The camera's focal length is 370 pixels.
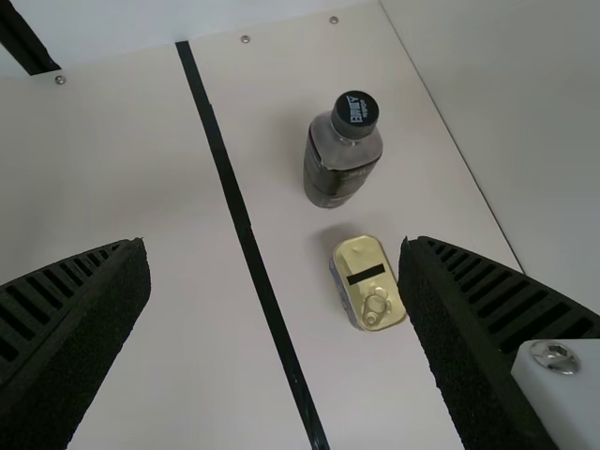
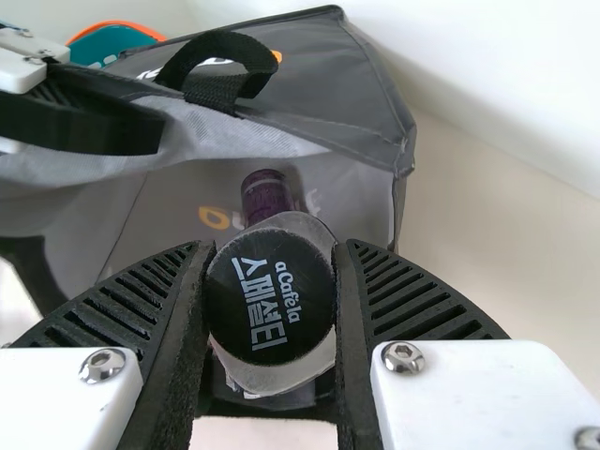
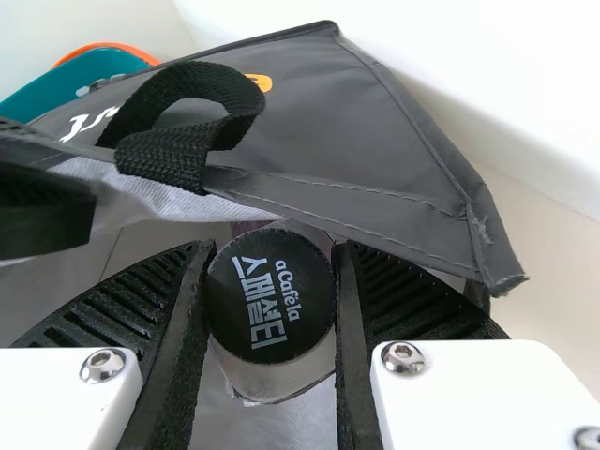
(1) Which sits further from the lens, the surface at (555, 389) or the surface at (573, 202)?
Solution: the surface at (573, 202)
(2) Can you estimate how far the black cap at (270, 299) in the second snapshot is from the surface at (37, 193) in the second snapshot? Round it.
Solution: roughly 19 centimetres
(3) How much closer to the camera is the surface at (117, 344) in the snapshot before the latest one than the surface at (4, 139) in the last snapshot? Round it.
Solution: 6 centimetres
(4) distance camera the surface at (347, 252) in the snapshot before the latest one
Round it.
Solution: roughly 11 centimetres
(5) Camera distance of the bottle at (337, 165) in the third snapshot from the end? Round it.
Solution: roughly 35 centimetres
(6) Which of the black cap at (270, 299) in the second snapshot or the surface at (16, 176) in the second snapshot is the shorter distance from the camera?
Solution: the black cap at (270, 299) in the second snapshot
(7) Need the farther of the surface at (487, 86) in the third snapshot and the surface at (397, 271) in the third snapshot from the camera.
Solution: the surface at (487, 86) in the third snapshot
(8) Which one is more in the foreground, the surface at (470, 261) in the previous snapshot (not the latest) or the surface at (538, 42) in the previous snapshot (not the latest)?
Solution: the surface at (538, 42) in the previous snapshot (not the latest)
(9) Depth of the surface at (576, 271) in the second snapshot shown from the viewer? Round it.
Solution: roughly 34 centimetres
